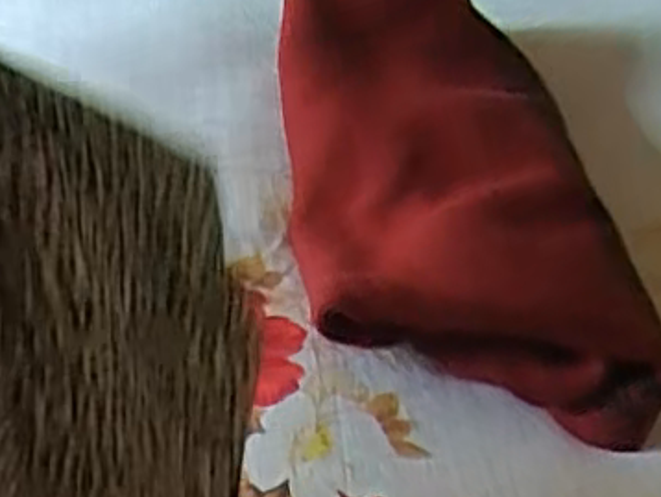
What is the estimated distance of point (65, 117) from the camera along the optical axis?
0.424m

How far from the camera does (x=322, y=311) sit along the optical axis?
0.643m

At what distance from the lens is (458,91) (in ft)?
2.865

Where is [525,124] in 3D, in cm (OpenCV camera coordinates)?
(15.3, -9.7, 83.0)

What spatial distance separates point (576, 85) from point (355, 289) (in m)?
0.478

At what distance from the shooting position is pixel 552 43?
1.084m

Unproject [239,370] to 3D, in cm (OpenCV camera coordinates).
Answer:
(-4.3, 5.7, 48.3)

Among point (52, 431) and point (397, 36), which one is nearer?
point (52, 431)

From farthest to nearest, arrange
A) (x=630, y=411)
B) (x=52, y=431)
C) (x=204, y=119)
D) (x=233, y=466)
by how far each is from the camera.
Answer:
(x=204, y=119) → (x=630, y=411) → (x=233, y=466) → (x=52, y=431)

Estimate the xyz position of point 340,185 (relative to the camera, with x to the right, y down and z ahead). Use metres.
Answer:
(0.008, -0.049, 0.814)

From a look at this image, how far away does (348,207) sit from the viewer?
0.808 metres

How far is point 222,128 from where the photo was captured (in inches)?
34.81

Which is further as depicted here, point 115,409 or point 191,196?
point 191,196

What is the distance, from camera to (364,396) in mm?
683

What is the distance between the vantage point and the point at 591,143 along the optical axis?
94.3 centimetres

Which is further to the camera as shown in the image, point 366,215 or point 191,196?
point 366,215

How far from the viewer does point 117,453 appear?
0.416 metres

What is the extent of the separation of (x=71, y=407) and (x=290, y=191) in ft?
1.556

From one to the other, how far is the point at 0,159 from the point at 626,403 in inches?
16.42

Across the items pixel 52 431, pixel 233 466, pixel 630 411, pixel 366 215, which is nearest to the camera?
pixel 52 431

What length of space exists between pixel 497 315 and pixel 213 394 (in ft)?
0.785

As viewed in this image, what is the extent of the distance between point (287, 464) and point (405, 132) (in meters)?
0.309

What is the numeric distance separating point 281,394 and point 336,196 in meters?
0.196
